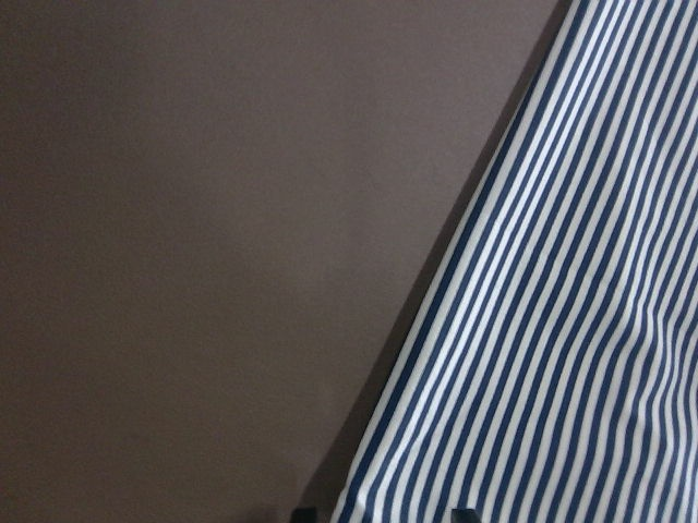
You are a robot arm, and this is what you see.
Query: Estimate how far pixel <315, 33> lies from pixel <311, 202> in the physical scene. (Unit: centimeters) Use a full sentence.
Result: Pixel <315, 33> lies at a distance from pixel <311, 202> of about 6 cm.
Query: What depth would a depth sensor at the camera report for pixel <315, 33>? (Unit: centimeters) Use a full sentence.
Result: Pixel <315, 33> sits 17 cm from the camera.
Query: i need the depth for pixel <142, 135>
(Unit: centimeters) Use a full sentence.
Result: The z-distance from the camera to pixel <142, 135> is 15 cm.
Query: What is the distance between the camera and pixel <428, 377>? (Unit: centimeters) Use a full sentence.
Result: The estimated depth of pixel <428, 377> from the camera is 17 cm.
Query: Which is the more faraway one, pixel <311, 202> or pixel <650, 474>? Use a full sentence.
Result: Between pixel <311, 202> and pixel <650, 474>, the one lying at greater depth is pixel <650, 474>.
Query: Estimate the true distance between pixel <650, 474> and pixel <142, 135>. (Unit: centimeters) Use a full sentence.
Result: The segment joining pixel <650, 474> and pixel <142, 135> has a length of 21 cm.
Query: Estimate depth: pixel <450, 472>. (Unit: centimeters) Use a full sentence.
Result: Relative to the camera, pixel <450, 472> sits at a depth of 17 cm.
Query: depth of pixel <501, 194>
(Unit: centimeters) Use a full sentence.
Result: The distance between the camera and pixel <501, 194> comes out to 18 cm.
